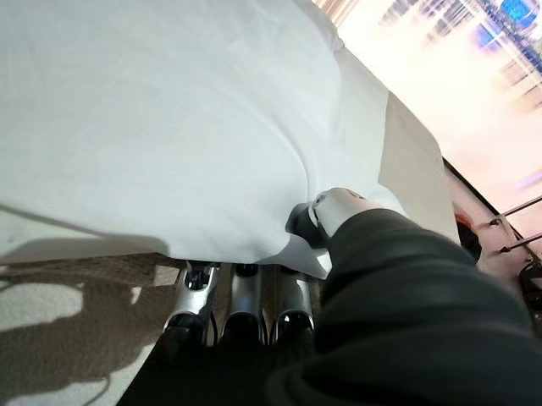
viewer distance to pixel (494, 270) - 7.2 feet
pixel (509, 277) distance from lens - 7.4 feet
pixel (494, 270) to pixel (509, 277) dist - 0.7 feet
